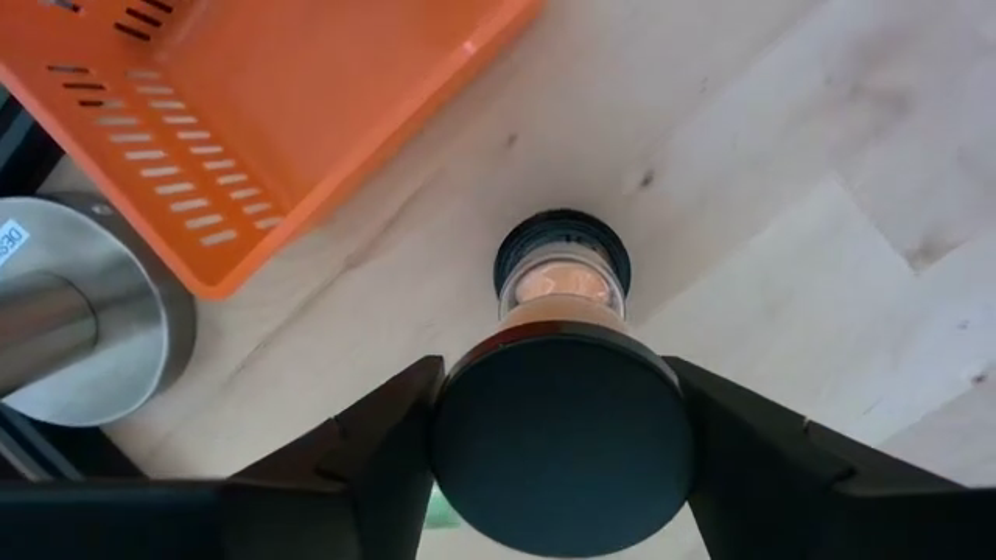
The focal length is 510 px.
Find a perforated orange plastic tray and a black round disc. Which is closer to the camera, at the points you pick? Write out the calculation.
Perforated orange plastic tray: pixel (226, 106), depth ≈ 18.4 cm
Black round disc: pixel (562, 448), depth ≈ 8.1 cm
Compare the depths: 8.1 < 18.4
Closer: black round disc
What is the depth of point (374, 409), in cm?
7.9
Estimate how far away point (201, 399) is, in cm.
21.8
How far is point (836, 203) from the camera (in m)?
0.163
